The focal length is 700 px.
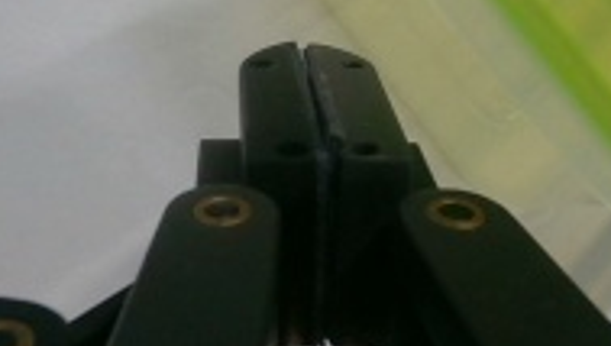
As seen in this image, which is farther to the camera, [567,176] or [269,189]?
[567,176]

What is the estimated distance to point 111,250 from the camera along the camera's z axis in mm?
115

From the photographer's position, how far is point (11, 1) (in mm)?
119

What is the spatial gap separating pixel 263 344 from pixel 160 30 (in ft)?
0.279

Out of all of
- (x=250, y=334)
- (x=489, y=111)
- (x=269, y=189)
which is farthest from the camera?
(x=489, y=111)

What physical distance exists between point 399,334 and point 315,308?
12mm

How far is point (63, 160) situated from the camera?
0.115 metres

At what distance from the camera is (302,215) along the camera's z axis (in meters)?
0.083

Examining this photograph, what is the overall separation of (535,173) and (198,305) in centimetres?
11.3

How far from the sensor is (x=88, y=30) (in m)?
0.123

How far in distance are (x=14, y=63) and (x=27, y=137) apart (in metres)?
0.014

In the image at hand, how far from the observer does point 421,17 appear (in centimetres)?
15.3

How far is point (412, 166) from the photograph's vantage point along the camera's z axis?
82 mm

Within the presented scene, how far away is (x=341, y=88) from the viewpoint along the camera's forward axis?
96 millimetres

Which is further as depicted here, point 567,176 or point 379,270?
point 567,176

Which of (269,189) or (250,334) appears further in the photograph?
(269,189)

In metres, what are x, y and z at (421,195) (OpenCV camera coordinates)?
(0.013, 0.002, 0.079)

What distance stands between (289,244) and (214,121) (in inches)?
1.98

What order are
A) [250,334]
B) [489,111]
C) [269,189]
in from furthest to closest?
[489,111], [269,189], [250,334]

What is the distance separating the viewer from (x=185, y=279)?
6.4 centimetres

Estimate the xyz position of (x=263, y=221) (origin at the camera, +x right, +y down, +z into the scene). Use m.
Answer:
(-0.005, 0.005, 0.073)

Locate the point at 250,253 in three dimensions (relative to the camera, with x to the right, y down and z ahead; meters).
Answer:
(-0.005, 0.008, 0.068)

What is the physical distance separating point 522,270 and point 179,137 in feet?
0.239
